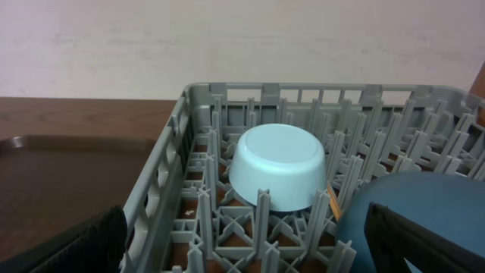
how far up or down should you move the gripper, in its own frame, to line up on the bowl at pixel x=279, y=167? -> Down: 58 millimeters.
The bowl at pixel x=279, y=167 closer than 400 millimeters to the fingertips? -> Yes.
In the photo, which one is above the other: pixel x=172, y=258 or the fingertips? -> The fingertips.
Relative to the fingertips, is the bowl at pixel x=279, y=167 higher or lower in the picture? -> Higher.
